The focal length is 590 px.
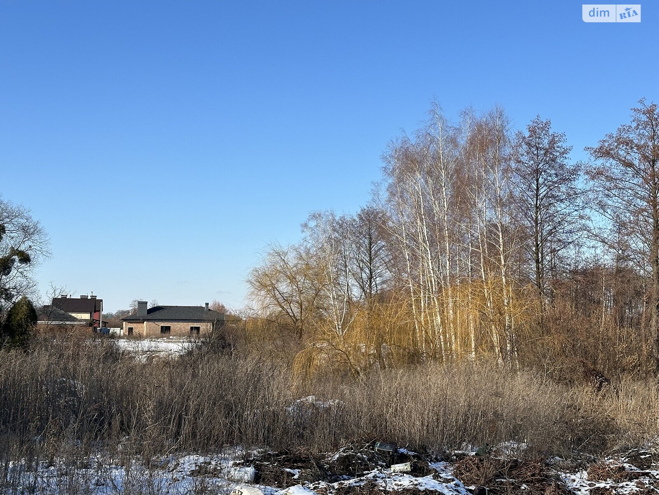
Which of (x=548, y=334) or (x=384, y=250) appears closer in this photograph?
(x=548, y=334)

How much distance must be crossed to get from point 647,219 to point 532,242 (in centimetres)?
535

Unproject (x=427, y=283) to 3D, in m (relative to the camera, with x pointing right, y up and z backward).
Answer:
(3.20, -1.18, -19.30)

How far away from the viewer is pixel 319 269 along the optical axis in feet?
87.2

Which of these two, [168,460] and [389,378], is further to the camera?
[389,378]

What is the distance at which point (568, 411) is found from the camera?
10898 millimetres

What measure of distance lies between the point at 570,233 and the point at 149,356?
17281mm

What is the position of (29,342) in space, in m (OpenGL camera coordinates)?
(-9.28, -2.95, -18.27)

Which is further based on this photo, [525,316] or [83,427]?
[525,316]

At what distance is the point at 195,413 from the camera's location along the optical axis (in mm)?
9188

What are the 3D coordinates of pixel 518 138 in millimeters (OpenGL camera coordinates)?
(7895, 4555, -24656)

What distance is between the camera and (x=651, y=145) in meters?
19.5

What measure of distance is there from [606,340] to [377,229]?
18.7 m

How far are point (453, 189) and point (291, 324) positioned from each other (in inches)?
396

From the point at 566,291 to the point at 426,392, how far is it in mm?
12722

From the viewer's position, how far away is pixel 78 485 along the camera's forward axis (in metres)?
5.67

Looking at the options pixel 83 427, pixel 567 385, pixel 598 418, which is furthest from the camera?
pixel 567 385

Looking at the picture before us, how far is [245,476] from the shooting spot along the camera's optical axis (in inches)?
272

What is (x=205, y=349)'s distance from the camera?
55.3 feet

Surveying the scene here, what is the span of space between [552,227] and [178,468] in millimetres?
20420

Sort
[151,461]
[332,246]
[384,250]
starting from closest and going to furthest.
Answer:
[151,461] < [332,246] < [384,250]

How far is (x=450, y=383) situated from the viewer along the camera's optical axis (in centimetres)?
1144

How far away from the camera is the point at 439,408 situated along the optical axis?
31.7ft
